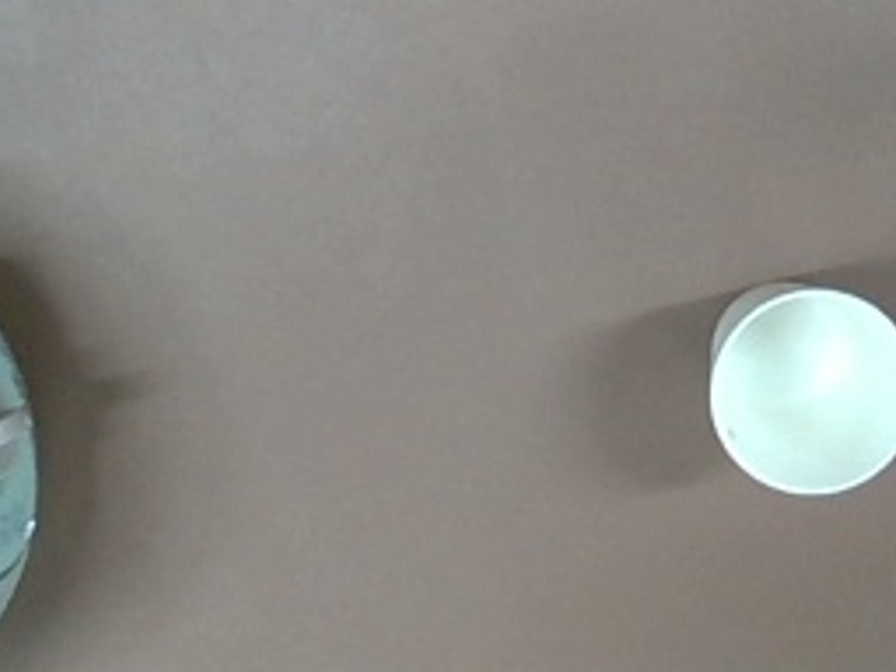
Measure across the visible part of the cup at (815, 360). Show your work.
Actual size ≈ 7.7 cm
Endpoints: (815, 288), (815, 495)
Size in pixels = 495 − 288 = 207 px
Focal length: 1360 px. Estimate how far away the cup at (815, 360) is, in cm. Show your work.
Distance from the camera = focal length × actual size / size in pixels = 1360 × 7.7 / 207 = 50.6 cm
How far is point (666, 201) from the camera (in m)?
0.567
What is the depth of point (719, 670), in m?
0.607
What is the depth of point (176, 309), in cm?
57.6
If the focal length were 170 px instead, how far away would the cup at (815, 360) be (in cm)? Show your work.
Distance from the camera = focal length × actual size / size in pixels = 170 × 7.7 / 207 = 6.3 cm
